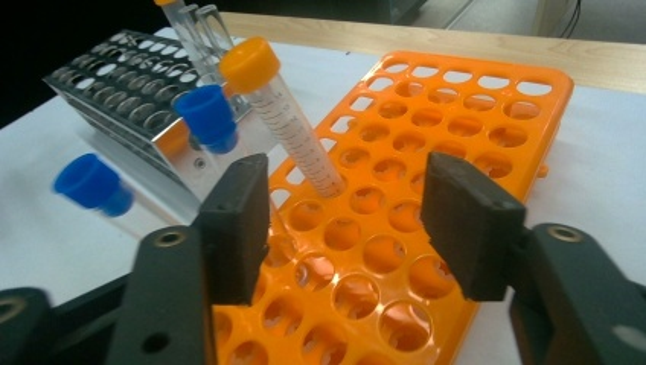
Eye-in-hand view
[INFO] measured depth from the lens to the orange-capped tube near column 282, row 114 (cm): 13.4
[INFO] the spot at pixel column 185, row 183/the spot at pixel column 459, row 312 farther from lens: spot at pixel column 185, row 183
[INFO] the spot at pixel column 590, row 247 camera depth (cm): 6.6
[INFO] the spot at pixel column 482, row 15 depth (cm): 167.8
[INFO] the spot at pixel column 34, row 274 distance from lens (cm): 26.0
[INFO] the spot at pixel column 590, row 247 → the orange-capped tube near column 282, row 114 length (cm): 10.5
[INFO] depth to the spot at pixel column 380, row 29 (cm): 42.8
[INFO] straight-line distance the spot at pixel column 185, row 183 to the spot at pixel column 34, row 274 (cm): 15.0
